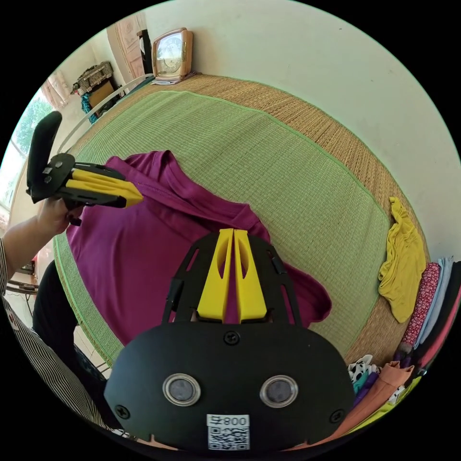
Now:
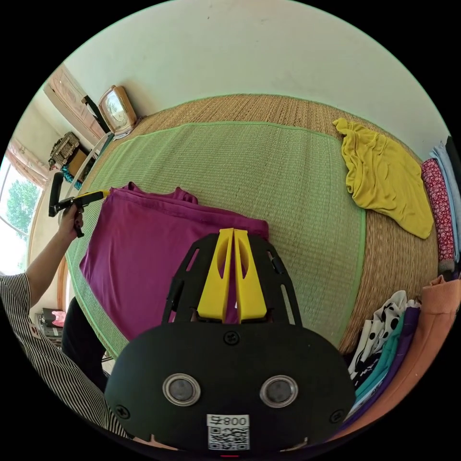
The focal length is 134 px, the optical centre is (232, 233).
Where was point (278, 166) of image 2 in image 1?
[346, 230]
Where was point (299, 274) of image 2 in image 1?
[325, 334]
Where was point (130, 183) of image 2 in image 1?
[167, 152]
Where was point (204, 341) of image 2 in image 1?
on the gripper
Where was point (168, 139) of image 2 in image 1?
[232, 116]
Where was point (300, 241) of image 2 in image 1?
[336, 310]
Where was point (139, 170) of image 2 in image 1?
[183, 137]
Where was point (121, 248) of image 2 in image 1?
[134, 240]
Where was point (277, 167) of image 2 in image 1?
[345, 231]
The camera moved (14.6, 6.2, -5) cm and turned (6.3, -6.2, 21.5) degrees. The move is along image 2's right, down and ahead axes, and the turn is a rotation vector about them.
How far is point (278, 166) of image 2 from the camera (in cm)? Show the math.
Same point in image 1: (346, 230)
Lens distortion: too large to triangulate
Estimated depth ≈ 24.3 cm
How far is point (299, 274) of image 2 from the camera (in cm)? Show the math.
Same point in image 1: (325, 334)
Lens distortion: too large to triangulate
Estimated depth ≈ 17.9 cm
